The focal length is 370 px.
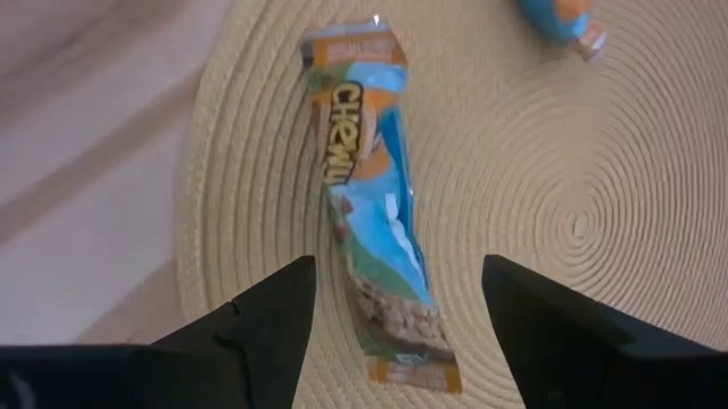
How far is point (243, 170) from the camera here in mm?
141

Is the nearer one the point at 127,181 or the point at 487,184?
the point at 127,181

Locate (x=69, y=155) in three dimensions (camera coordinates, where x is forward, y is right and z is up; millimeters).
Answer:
(122, -99, 17)

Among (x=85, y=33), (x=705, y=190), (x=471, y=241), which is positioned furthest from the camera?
(x=705, y=190)

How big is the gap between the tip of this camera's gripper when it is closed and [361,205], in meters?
0.035

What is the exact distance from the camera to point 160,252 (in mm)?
135

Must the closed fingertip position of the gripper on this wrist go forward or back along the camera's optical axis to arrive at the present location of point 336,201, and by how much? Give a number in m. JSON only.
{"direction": "forward", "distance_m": 0.025}

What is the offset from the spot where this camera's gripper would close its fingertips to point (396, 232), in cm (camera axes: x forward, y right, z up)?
(3.3, 0.2, 0.8)

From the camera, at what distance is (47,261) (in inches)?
4.86

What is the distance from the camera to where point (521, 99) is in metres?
0.185

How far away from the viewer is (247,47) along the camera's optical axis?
13.8 cm

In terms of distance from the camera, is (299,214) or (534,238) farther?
(534,238)

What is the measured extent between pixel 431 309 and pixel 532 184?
0.094 metres

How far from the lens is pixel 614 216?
21.8 centimetres

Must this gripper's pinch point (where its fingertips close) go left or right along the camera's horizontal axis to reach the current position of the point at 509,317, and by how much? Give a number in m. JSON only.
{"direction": "right", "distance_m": 0.025}

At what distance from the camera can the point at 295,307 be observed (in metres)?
0.082

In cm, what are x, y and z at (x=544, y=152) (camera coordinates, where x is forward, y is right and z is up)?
(19.4, 9.4, 2.8)

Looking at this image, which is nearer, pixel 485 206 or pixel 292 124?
pixel 292 124

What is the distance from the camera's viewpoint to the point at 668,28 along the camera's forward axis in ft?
0.719

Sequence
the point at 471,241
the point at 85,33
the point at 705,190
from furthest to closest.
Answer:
the point at 705,190 → the point at 471,241 → the point at 85,33

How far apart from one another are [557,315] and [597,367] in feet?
0.038

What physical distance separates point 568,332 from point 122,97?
14.8 cm

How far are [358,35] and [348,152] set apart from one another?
0.042 meters

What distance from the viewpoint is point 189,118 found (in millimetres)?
134

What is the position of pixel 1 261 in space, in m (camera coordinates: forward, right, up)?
(0.119, -0.118, -0.018)

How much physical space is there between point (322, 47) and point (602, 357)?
122mm
